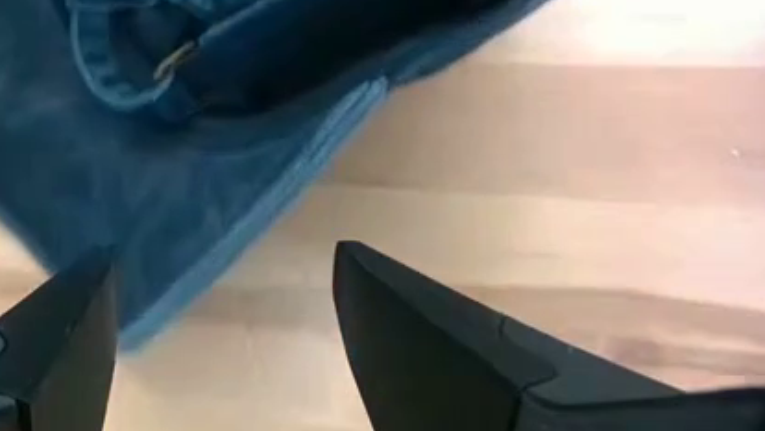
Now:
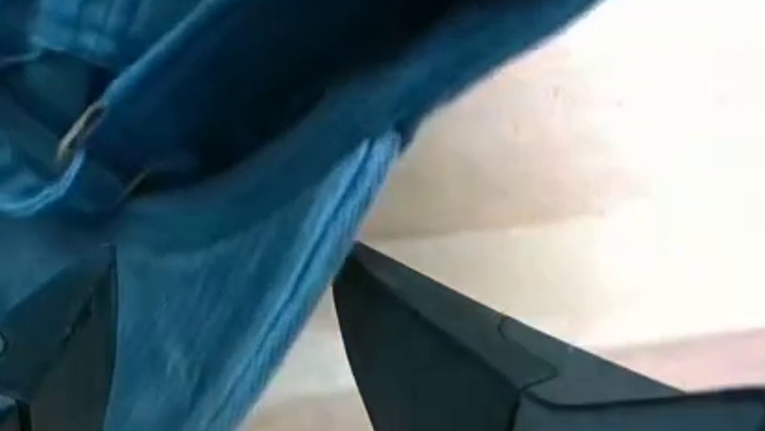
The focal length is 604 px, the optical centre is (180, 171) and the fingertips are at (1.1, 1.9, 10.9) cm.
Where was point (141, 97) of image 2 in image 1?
[226, 43]
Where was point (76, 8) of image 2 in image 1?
out of view
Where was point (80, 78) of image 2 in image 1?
[177, 25]
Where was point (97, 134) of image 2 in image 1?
[187, 63]
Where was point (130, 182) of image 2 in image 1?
[200, 104]
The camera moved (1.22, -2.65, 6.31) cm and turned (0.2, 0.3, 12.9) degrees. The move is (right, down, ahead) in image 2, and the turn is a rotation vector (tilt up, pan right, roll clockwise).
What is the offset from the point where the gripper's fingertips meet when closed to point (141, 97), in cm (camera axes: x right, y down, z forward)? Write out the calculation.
In image 1: (226, 43)
Lens distortion: small
With the camera's turn undone = (226, 43) rotated by (-0.2, -0.3, -12.9) degrees = (193, 39)
Parallax in y = 39 - 97 = -58 px
Pixels from centre = 39 - 171 = -132 px
Depth = (focal length * move down - pixels from centre * move ahead) / parallax = (604 * (-2.65) - (-132) * 6.31) / (-58) = (-1600.6 - (-832.92)) / (-58) = -767.68 / (-58) = 13.2 cm
Right of the camera = (x - centre x) * depth / focal length = (141 - 180) * 13.2 / 604 = -0.9 cm
Down from the camera = (y - centre y) * depth / focal length = (97 - 171) * 13.2 / 604 = -1.6 cm
From the fingertips = (right, down, depth) - fingertips = (-0.9, -1.6, 13.2) - (1.1, 1.9, 10.9) = (-2.0, -3.5, 2.3) cm
If I closed now, would that point be between the fingertips? no
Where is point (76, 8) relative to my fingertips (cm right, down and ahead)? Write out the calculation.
In image 1: out of view, so can't triangulate
Depth ~ 13.6 cm
Right of the camera = (x - centre x) * depth / focal length = (76 - 180) * 13.6 / 604 = -2.3 cm
Down from the camera = (y - centre y) * depth / focal length = (8 - 171) * 13.6 / 604 = -3.7 cm
From the fingertips = (right, down, depth) - fingertips = (-2.3, -3.7, 13.6) - (1.1, 1.9, 10.9) = (-3.4, -5.6, 2.7) cm
If I closed now, would that point be between the fingertips? no
